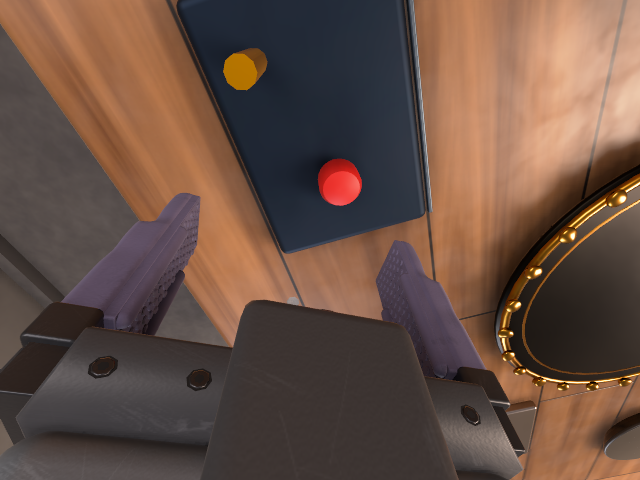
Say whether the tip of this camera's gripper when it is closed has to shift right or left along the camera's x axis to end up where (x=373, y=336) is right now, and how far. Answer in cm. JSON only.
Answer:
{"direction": "right", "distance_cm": 2.1}

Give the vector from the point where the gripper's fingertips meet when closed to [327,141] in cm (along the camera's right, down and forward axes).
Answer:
(1.6, -6.0, 3.0)

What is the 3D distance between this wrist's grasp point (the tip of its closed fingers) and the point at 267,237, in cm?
9.0

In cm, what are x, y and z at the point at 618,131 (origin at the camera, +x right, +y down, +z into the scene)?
(20.7, -7.5, 21.6)

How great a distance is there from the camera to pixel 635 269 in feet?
0.85

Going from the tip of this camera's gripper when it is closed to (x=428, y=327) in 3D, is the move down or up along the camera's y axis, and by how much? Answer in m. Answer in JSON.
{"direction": "down", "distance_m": 0.030}

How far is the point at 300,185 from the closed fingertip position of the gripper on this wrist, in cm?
5.7

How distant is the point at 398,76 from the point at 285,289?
183 millimetres

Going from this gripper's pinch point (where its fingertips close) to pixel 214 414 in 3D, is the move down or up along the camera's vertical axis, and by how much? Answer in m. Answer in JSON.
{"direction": "down", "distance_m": 0.031}

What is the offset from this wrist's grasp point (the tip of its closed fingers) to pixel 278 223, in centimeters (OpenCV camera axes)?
(-1.7, -1.2, 5.8)

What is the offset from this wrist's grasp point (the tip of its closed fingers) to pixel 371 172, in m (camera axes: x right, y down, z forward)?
(0.045, -0.044, 0.043)

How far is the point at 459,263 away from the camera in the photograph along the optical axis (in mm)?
272

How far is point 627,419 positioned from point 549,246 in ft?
1.41

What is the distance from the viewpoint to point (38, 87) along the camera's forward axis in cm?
84.6

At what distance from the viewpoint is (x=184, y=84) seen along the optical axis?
182 mm

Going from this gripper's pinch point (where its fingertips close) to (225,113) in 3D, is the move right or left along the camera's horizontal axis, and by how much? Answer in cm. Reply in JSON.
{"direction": "left", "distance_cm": 4.1}

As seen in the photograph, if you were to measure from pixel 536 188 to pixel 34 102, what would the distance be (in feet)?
3.91

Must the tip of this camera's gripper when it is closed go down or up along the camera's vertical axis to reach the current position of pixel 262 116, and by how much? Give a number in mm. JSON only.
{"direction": "up", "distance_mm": 71}

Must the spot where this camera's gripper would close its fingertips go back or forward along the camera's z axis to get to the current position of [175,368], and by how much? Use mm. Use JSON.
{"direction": "back", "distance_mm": 95}

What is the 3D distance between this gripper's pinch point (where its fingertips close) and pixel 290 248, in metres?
0.07
